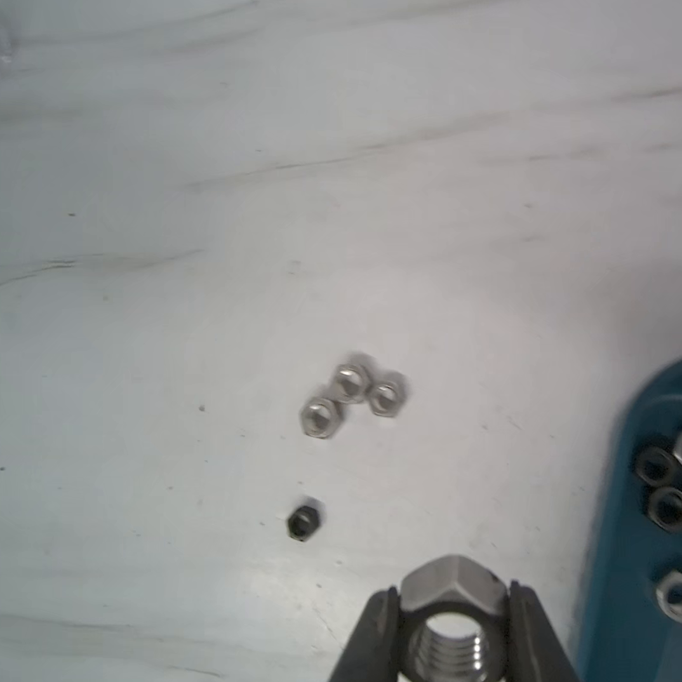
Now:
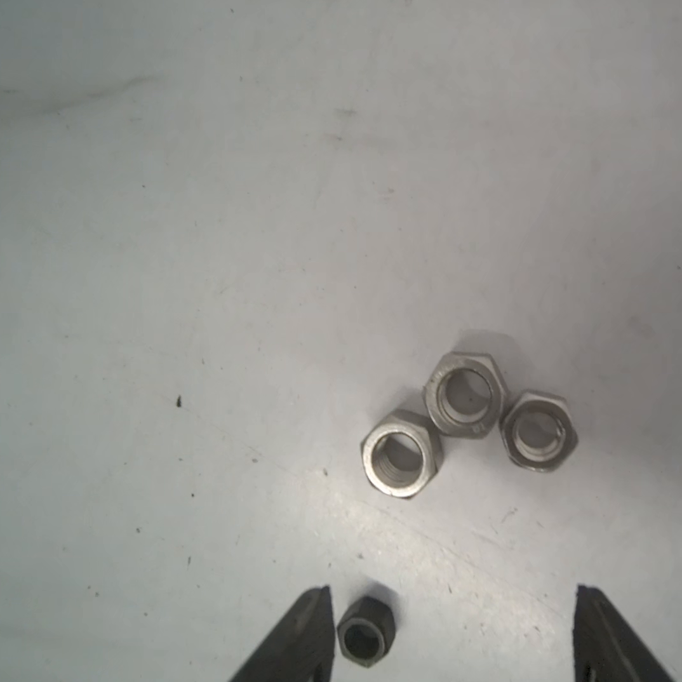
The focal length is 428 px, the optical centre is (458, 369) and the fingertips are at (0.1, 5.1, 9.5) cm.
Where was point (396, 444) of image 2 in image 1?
[317, 415]
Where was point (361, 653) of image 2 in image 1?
[299, 533]
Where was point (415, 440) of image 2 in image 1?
[327, 412]
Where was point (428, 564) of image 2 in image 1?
[337, 482]
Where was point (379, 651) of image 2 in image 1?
[309, 532]
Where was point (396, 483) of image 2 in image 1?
[316, 430]
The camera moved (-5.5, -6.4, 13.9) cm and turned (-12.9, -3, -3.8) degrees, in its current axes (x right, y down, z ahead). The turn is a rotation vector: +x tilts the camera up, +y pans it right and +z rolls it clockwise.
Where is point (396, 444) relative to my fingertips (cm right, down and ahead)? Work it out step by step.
Match in image 1: (317, 415)
Lens distortion: small
Without the rotation = (317, 415) rotated by (12.9, 3, 3.8) degrees = (342, 310)
Parallax in y = 310 − 444 = -134 px
Pixels from centre = 310 − 369 = -59 px
Depth = (focal length × move down − pixels from centre × move ahead) / parallax = (428 × (-6.4) − (-59) × 13.9) / (-134) = (-2739.2 − (-820.1)) / (-134) = -1919.1 / (-134) = 14.3 cm
Right of the camera = (x − centre x) × depth / focal length = (396 − 458) × 14.3 / 428 = -2.1 cm
Down from the camera = (y − centre y) × depth / focal length = (444 − 369) × 14.3 / 428 = 2.5 cm
Offset = (right, down, depth) − fingertips = (-2.1, 2.5, 14.3) − (0.1, 5.1, 9.5) = (-2.2, -2.6, 4.8) cm
Between the fingers? no
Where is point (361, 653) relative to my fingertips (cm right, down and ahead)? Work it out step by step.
Match in image 1: (299, 533)
Lens distortion: small
Without the rotation = (299, 533) rotated by (12.9, 3, 3.8) degrees = (325, 419)
Parallax in y = 419 − 653 = -234 px
Pixels from centre = 419 − 369 = 50 px
Depth = (focal length × move down − pixels from centre × move ahead) / parallax = (428 × (-6.4) − 50 × 13.9) / (-234) = (-2739.2 − 695) / (-234) = -3434.2 / (-234) = 14.7 cm
Right of the camera ≈ -3.4 cm
Down from the camera ≈ 9.1 cm
Offset = (right, down, depth) − fingertips = (-3.4, 9.1, 14.7) − (0.1, 5.1, 9.5) = (-3.5, 4.0, 5.2) cm
Between the fingers? no
